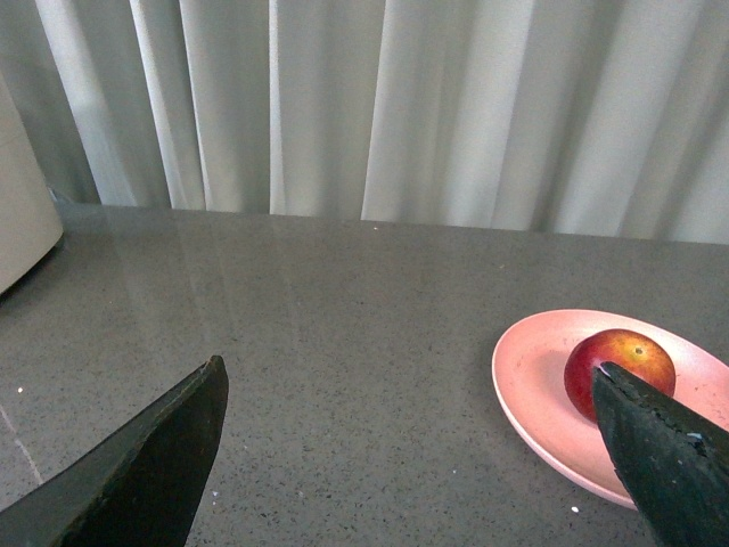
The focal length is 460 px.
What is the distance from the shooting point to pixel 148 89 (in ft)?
2.250

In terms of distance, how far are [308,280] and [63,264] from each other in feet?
1.142

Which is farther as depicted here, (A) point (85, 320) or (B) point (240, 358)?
(A) point (85, 320)

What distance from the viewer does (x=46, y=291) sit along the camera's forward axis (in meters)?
0.569

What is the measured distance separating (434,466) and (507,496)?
0.056 metres

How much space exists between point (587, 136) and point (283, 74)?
1.420ft

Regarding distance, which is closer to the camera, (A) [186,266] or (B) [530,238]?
(A) [186,266]

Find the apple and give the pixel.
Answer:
[615,359]

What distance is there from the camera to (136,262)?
0.634 metres

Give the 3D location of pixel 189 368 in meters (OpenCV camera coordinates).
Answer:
(-0.172, 0.087, 0.447)

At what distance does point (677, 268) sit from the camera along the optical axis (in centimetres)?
62.2

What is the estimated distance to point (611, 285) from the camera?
57.9 centimetres

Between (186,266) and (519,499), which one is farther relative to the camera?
(186,266)

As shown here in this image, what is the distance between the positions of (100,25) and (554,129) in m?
0.649

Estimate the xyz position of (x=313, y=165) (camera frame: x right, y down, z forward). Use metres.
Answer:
(-0.078, -0.178, 0.707)

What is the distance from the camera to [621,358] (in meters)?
0.359

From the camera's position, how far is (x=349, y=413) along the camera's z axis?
1.306ft

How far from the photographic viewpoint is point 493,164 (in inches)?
26.12
